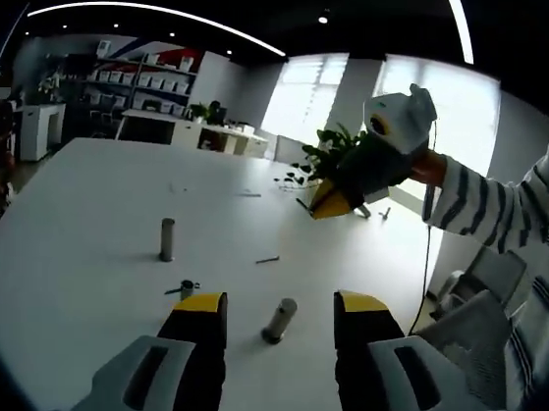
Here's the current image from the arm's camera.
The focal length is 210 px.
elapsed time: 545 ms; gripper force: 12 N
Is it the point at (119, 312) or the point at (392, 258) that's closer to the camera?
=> The point at (119, 312).
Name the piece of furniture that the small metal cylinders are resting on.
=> A table
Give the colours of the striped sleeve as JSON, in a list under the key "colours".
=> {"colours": ["white", "black"]}
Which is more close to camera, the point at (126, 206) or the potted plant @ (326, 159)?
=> The point at (126, 206).
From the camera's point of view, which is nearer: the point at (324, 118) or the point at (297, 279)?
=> The point at (297, 279).
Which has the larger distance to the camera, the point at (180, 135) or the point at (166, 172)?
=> The point at (180, 135).
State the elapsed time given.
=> 545 ms
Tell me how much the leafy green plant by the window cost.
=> Can't tell from the photo
